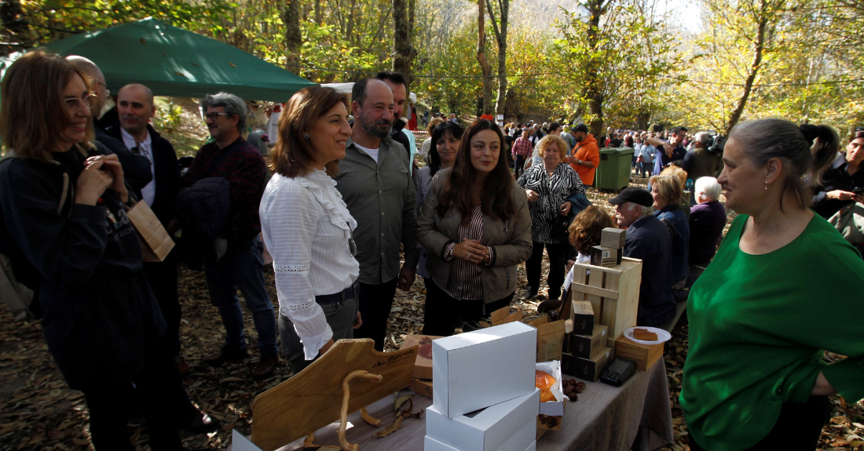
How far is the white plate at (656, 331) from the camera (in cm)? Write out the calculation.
Endpoints: (623, 335), (671, 335)
Physical span ≈ 25.6 cm
Span in pixels = 671 − 623 = 48 px
Focal length ≈ 440 px
Distance = focal length × physical span ÷ span in pixels = 440 × 25.6 ÷ 48 = 234.7 cm
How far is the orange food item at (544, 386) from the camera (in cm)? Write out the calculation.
Endpoints: (544, 371), (544, 402)
Physical span ≈ 12.6 cm
Span in pixels = 402 − 371 = 31 px
Distance = focal length × physical span ÷ span in pixels = 440 × 12.6 ÷ 31 = 178.8 cm
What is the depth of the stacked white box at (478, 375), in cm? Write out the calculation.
Endpoints: (432, 368), (535, 369)
Physical span ≈ 31.9 cm
Span in pixels = √((535 − 432)² + (369 − 368)²) = 103 px
Distance = focal length × physical span ÷ span in pixels = 440 × 31.9 ÷ 103 = 136.3 cm
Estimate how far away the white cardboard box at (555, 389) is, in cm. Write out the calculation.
Endpoints: (549, 361), (554, 416)
Physical span ≈ 20.6 cm
Span in pixels = √((554 − 549)² + (416 − 361)²) = 55 px
Distance = focal length × physical span ÷ span in pixels = 440 × 20.6 ÷ 55 = 164.8 cm
